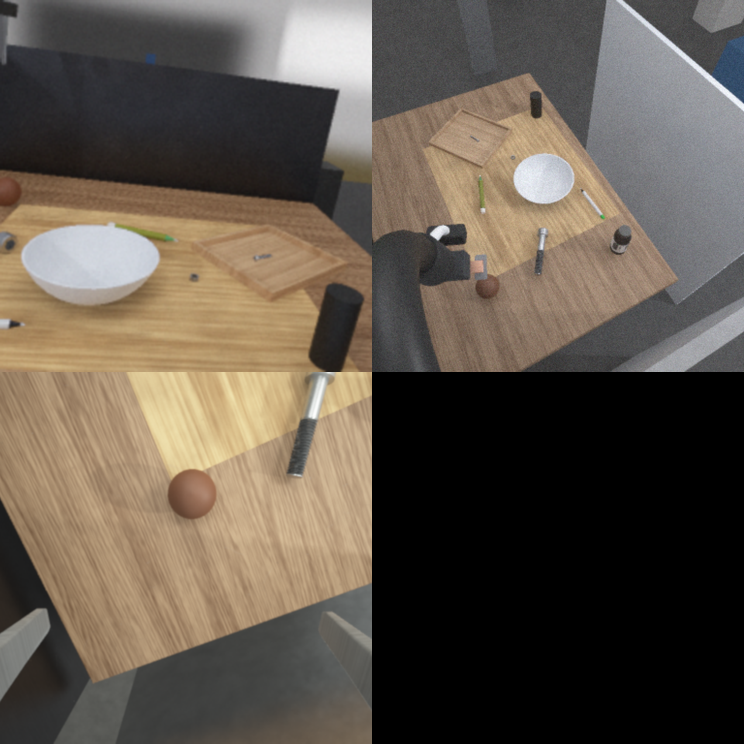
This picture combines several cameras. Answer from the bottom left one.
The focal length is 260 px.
What forward distance along the gripper's axis separates the fingertips from the ball, in mm? Just the number.
Answer: 210
how far to strafe and how far to raise or lower to aim at the bolt
I need it in mm.
Answer: 140 right, 90 up
What's the planar correction from the current tool axis to the ball, in mm?
Answer: 8 right, 16 up
What's the approach distance from the fingertips to the bolt, in mm? Just the number.
Answer: 260
